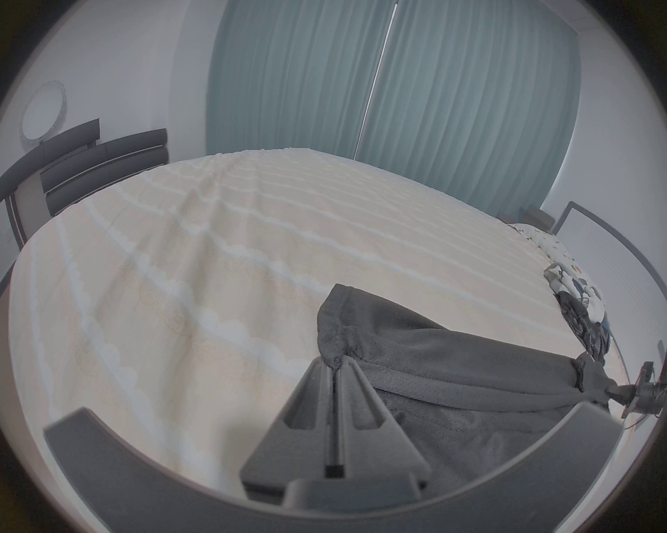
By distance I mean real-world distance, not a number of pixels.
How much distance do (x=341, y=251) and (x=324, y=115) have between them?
1469mm

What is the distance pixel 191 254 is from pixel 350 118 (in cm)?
148.1

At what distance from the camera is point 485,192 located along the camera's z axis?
44.61 inches

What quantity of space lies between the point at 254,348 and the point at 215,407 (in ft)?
0.148

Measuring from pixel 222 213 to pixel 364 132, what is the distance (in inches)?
54.27

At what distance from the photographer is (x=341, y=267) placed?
20.0 centimetres

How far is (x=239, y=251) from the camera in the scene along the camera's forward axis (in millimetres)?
179

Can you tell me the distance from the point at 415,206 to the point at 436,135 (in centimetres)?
108.8

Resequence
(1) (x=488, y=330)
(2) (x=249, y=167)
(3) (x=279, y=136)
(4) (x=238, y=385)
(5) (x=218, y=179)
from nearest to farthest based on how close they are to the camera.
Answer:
(4) (x=238, y=385) → (1) (x=488, y=330) → (5) (x=218, y=179) → (2) (x=249, y=167) → (3) (x=279, y=136)

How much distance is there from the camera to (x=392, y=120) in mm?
1044

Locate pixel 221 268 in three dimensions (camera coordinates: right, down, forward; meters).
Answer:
(-0.107, 0.001, 0.157)

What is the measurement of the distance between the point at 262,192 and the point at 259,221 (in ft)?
0.384

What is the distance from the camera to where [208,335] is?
107mm

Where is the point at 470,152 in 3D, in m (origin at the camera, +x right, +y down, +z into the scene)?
(1.037, -0.867, 0.996)

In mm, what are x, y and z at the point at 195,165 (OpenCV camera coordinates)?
(-417, -310, 416)

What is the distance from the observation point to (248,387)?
9.0cm

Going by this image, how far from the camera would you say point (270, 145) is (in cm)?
137.6

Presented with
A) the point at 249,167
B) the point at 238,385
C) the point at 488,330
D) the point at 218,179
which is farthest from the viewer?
the point at 249,167

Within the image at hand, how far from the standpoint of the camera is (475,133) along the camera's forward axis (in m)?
0.895

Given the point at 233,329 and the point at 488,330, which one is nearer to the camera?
the point at 233,329

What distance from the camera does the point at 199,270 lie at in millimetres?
141

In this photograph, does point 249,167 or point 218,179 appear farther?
point 249,167

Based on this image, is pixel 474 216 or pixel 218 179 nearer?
pixel 218 179
